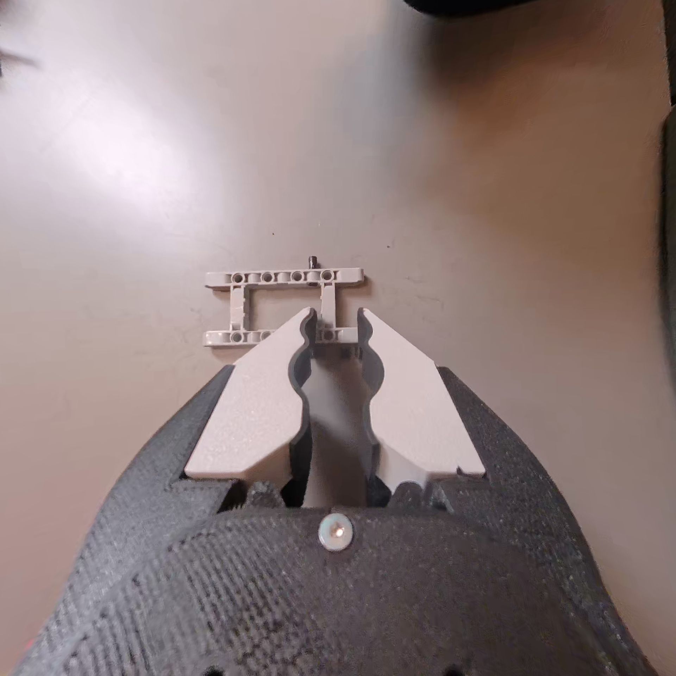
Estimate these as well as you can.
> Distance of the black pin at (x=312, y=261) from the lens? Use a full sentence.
The black pin at (x=312, y=261) lies at roughly 15.7 cm from the camera.
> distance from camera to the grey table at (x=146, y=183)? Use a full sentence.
The grey table at (x=146, y=183) has a depth from the camera of 17.0 cm.
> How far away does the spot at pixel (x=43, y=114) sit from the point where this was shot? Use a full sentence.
The range from the camera to the spot at pixel (x=43, y=114) is 17.7 cm.
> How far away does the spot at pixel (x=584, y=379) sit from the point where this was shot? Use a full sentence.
Along the camera's viewing axis, the spot at pixel (x=584, y=379) is 14.9 cm out.
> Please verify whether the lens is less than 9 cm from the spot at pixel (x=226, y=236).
No.
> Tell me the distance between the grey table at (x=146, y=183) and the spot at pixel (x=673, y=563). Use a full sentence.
The straight-line distance between the grey table at (x=146, y=183) and the spot at pixel (x=673, y=563) is 34.4 cm.
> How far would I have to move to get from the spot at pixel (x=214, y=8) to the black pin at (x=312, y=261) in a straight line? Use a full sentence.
The Euclidean distance from the spot at pixel (x=214, y=8) to the black pin at (x=312, y=261) measures 18.3 cm.
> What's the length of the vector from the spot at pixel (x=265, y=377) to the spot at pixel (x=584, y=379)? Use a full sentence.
As the crow flies, the spot at pixel (x=265, y=377) to the spot at pixel (x=584, y=379) is 16.4 cm.
